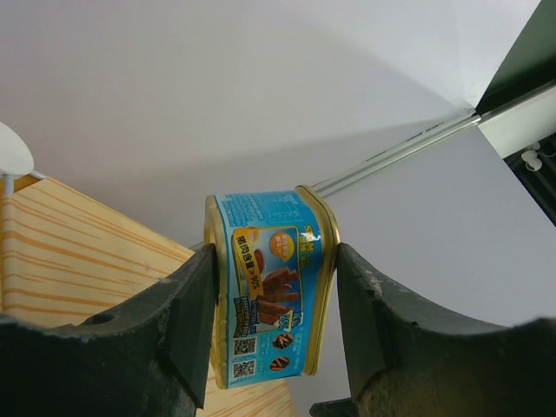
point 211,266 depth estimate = 13 cm.
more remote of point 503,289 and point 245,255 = Point 503,289.
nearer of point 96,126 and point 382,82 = Point 96,126.
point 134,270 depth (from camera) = 25 cm.
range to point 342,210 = 79 cm.
